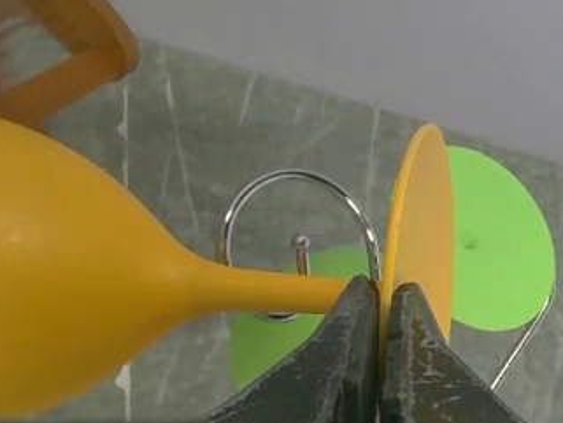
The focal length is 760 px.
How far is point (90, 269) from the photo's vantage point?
0.553ft

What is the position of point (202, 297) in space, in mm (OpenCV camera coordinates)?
(-16, 19, 171)

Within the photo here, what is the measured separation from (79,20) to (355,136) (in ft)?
1.232

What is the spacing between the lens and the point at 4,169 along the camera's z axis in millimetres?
175

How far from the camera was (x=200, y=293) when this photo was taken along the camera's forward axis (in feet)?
0.560

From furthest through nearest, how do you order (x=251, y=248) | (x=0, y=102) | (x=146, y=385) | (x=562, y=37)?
(x=562, y=37) > (x=251, y=248) > (x=146, y=385) > (x=0, y=102)

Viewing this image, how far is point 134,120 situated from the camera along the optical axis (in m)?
0.634

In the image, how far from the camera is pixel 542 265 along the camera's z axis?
283 mm

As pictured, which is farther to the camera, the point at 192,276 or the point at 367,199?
the point at 367,199

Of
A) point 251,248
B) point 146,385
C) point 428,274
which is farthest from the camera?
point 251,248

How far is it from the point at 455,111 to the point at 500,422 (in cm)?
77.8

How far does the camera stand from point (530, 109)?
83.2cm

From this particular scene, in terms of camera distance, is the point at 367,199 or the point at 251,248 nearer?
the point at 251,248

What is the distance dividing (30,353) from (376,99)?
66.1cm

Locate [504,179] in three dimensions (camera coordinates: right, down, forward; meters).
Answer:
(0.090, -0.013, 0.296)

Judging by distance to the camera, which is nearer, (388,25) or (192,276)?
(192,276)

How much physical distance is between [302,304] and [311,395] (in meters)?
0.072

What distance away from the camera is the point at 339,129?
2.485ft

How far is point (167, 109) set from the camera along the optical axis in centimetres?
65.4

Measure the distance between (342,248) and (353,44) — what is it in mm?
189

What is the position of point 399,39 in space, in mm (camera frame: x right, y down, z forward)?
(110, -160, 695)

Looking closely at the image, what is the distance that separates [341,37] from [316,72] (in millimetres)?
59

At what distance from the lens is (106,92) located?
628 millimetres
